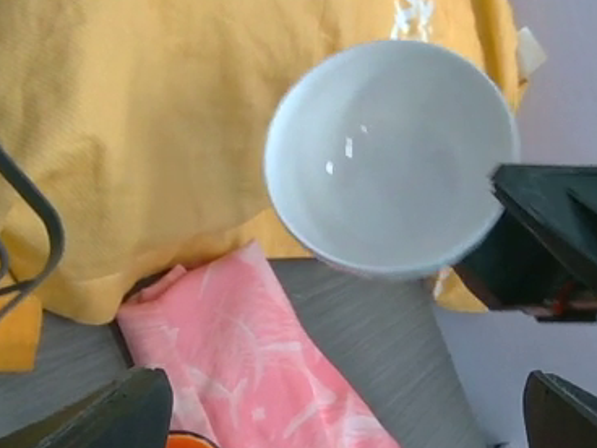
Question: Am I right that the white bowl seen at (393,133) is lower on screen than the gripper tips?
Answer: No.

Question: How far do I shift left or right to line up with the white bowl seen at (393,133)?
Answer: Right: 0.021m.

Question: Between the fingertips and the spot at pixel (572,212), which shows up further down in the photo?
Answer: The fingertips.

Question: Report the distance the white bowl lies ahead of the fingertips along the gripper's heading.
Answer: Approximately 0.183m.

